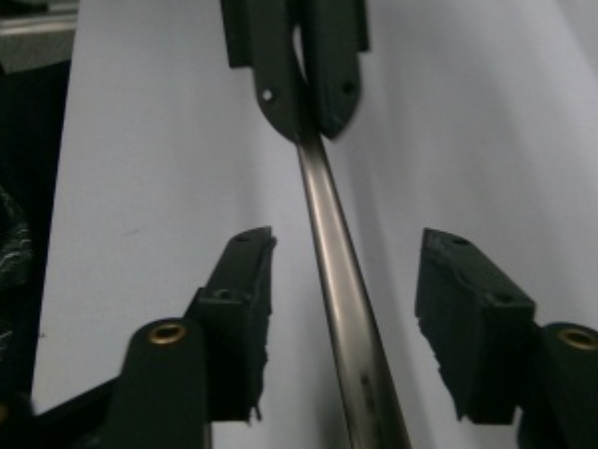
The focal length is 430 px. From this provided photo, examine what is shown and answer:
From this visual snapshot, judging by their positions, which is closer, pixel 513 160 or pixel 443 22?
pixel 513 160

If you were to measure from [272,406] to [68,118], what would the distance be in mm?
140

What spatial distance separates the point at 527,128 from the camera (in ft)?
0.583

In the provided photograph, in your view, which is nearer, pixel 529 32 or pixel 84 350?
pixel 84 350

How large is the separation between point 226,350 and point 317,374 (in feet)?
0.236

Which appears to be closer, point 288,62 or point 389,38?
point 288,62

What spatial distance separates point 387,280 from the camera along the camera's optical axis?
15.0 centimetres

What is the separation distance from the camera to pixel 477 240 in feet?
0.514

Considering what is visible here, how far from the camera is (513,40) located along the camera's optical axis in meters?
0.199

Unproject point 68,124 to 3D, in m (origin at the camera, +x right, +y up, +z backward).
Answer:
(-0.095, 0.041, -0.178)

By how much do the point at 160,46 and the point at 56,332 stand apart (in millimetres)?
128

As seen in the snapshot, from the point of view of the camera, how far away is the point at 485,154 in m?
0.172

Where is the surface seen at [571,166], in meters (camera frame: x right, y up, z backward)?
(0.108, 0.023, -0.170)

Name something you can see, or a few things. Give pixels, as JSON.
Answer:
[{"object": "handle", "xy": [343, 290]}]

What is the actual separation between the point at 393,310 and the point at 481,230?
0.150 ft

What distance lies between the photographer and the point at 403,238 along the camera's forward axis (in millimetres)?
157

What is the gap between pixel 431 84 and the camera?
0.614 feet

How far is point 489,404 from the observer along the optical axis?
0.063 m
